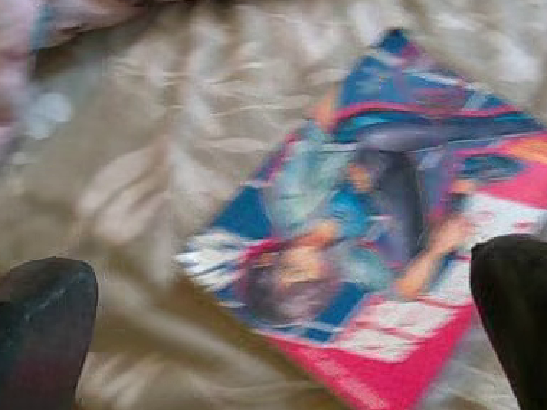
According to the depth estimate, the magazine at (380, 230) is 29.1 cm from the camera.
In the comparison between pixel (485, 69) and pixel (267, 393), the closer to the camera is pixel (267, 393).
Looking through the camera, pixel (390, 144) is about 31.3 cm away.
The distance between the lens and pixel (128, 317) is 32.6 cm.
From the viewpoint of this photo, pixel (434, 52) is 34.5 cm away.
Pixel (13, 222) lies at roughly 35.4 cm from the camera.
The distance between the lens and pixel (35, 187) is 34.8 cm.
